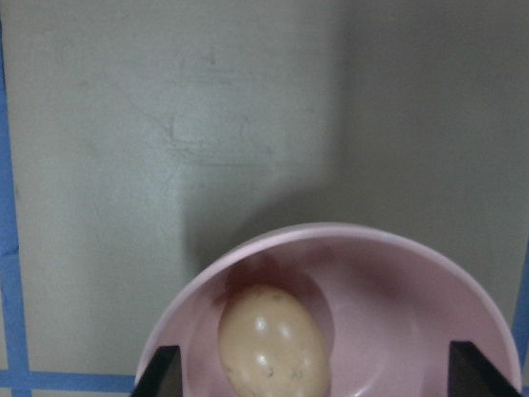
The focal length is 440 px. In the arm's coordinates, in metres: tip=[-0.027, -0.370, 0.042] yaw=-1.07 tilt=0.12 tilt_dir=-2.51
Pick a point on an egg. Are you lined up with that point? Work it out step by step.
Egg: at (271, 342)
Spot straight below the gripper: (308, 338)
Error right in the picture: about -0.015 m
Error up in the picture: about 0.000 m
Picture right, in the arm's axes = (cos(yaw), sin(yaw)) = (cos(-1.07), sin(-1.07)) = (0.480, -0.877)
Picture up, in the arm's axes = (-sin(yaw), cos(yaw)) = (0.877, 0.480)
Move = error right * picture right + error up * picture up = -0.015 * (0.480, -0.877) + 0.000 * (0.877, 0.480) = (-0.007, 0.013) m
Target = tip + move = (-0.027, -0.370) + (-0.007, 0.013) = (-0.034, -0.357) m
Length of the move = sqrt((-0.007)^2 + 0.013^2) = 0.015 m
Lined up (within 0.02 m)? 0.015 < 0.02, so yes
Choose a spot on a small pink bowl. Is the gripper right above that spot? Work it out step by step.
Small pink bowl: at (389, 301)
Spot straight below the gripper: (308, 338)
Error right in the picture: about 0.037 m
Error up in the picture: about 0.005 m
Picture right, in the arm's axes = (cos(yaw), sin(yaw)) = (cos(-1.07), sin(-1.07)) = (0.480, -0.877)
Picture up, in the arm's axes = (-sin(yaw), cos(yaw)) = (0.877, 0.480)
Move = error right * picture right + error up * picture up = 0.037 * (0.480, -0.877) + 0.005 * (0.877, 0.480) = (0.022, -0.030) m
Target = tip + move = (-0.027, -0.370) + (0.022, -0.030) = (-0.005, -0.400) m
Length of the move = sqrt(0.022^2 + (-0.030)^2) = 0.037 m
Lined up (within 0.02 m)? 0.037 >= 0.02, so no
